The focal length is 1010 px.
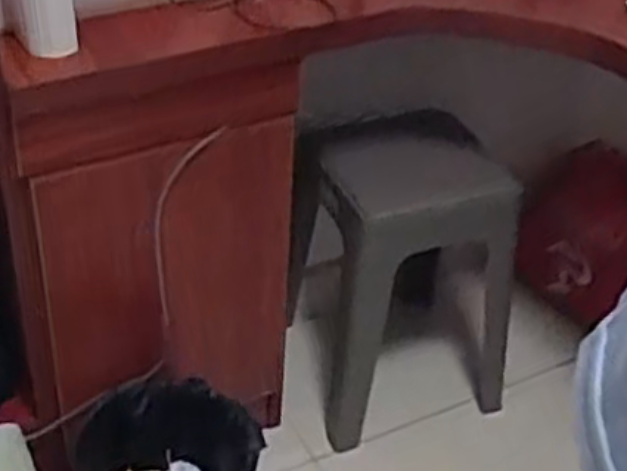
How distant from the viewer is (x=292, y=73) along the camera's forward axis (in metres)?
1.356

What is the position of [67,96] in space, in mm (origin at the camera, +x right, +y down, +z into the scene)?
(-291, -164, 1169)

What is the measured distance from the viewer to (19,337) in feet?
4.742

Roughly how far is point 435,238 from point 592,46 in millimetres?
487

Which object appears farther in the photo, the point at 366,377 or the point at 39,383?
the point at 366,377

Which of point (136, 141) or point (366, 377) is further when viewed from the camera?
point (366, 377)

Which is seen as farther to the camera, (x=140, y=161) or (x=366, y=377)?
(x=366, y=377)

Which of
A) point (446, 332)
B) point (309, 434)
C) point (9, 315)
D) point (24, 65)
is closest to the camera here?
point (24, 65)

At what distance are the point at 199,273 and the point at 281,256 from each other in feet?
0.528

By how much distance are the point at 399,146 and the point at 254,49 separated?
1.967 ft

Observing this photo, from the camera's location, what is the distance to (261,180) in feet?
4.791

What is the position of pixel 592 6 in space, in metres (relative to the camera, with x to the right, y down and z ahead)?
(0.445, -0.366, 1.639)

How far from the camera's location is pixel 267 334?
5.484 feet

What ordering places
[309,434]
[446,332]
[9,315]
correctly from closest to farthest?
1. [9,315]
2. [309,434]
3. [446,332]

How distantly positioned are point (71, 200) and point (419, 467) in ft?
2.737

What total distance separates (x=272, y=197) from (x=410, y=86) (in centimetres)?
41.3

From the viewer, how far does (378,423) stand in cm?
183.8

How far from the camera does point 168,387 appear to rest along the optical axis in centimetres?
152.1

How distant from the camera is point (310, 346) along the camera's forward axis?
189.7 cm

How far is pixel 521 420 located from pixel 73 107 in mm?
1094

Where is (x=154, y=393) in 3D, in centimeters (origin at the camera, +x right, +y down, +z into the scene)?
(-24.1, 23.9, 151.4)

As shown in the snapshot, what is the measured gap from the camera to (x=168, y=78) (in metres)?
1.248

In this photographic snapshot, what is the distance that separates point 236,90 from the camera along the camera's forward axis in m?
1.299
